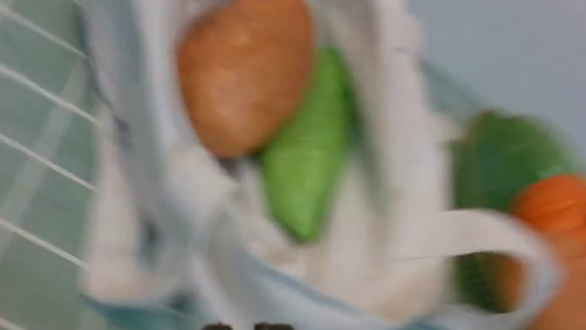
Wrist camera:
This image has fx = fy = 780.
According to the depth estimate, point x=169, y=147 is 0.276 m from the camera.
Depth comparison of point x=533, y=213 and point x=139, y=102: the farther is point x=533, y=213.
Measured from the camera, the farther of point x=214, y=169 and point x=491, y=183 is point x=491, y=183.
